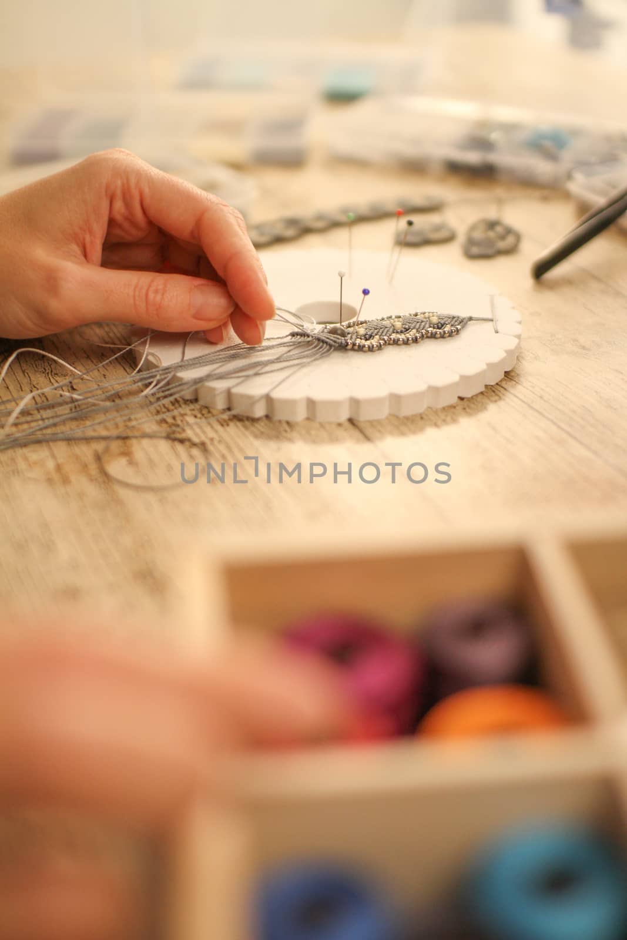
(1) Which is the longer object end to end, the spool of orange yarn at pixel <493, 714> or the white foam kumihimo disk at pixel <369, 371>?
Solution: Taking the spool of orange yarn at pixel <493, 714> and the white foam kumihimo disk at pixel <369, 371> at their real sizes, the bigger is the white foam kumihimo disk.
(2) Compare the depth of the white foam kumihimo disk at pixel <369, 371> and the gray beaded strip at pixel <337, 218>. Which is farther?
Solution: Of the white foam kumihimo disk at pixel <369, 371> and the gray beaded strip at pixel <337, 218>, the one farther from the camera is the gray beaded strip.
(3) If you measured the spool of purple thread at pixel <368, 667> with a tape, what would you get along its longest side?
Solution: Along its longest axis, the spool of purple thread at pixel <368, 667> measures 0.033 meters.
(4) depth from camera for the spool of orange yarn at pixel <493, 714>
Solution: The estimated depth of the spool of orange yarn at pixel <493, 714> from the camera is 0.307 meters.
